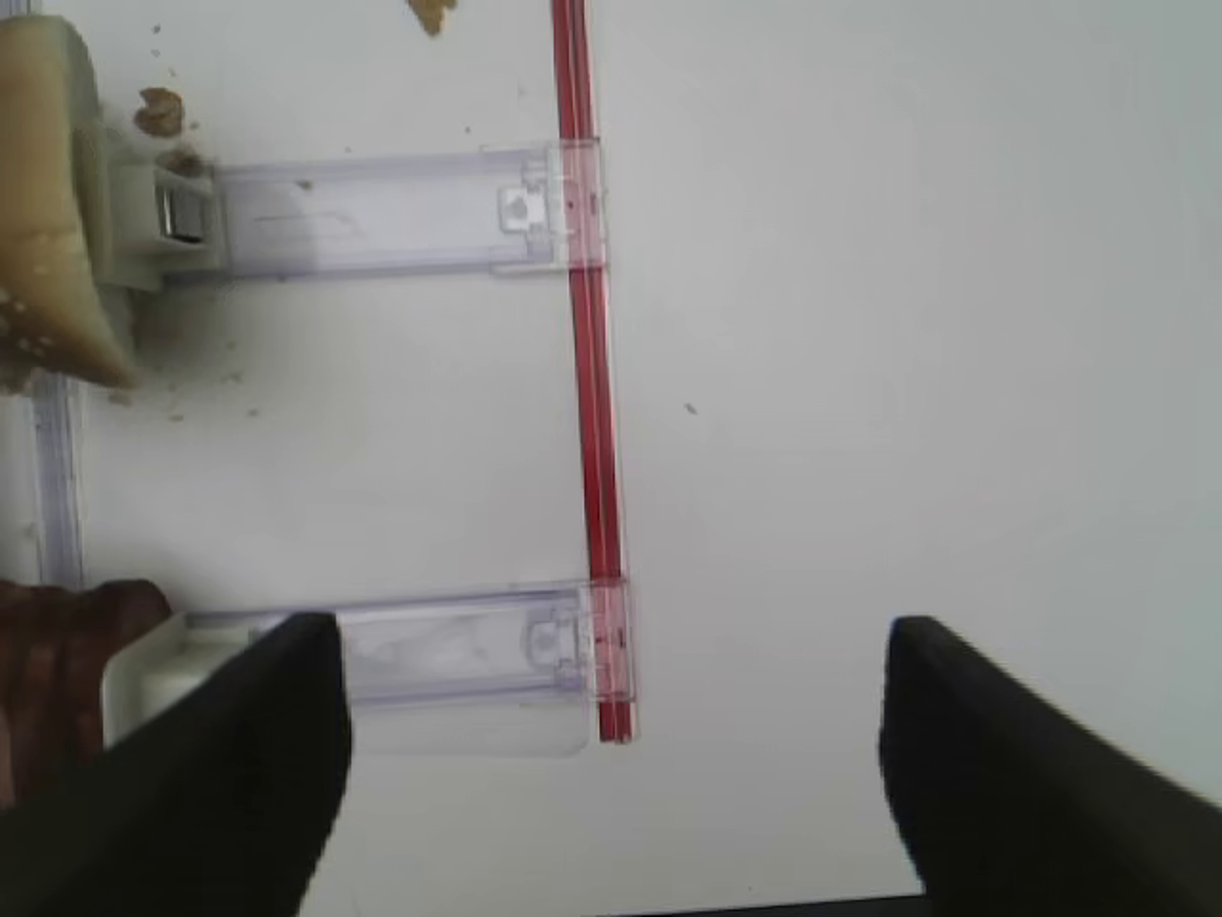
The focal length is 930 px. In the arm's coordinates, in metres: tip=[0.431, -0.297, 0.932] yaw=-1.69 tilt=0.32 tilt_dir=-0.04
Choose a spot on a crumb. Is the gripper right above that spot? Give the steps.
Crumb: pixel (159, 119)
Where the gripper would land: (623, 504)
Offset right in the picture: about -0.140 m
Offset up in the picture: about 0.115 m
Picture right, in the arm's axes = (cos(yaw), sin(yaw)) = (cos(-1.69), sin(-1.69)) = (-0.119, -0.993)
Picture up, in the arm's axes = (-sin(yaw), cos(yaw)) = (0.993, -0.119)
Move = offset right * picture right + offset up * picture up = -0.140 * (-0.119, -0.993) + 0.115 * (0.993, -0.119) = (0.131, 0.125) m
New position = tip + move = (0.431, -0.297) + (0.131, 0.125) = (0.562, -0.172) m
Distance to move = sqrt(0.131^2 + 0.125^2) = 0.181 m
Lined up (within 0.02 m)? 0.181 >= 0.02, so no
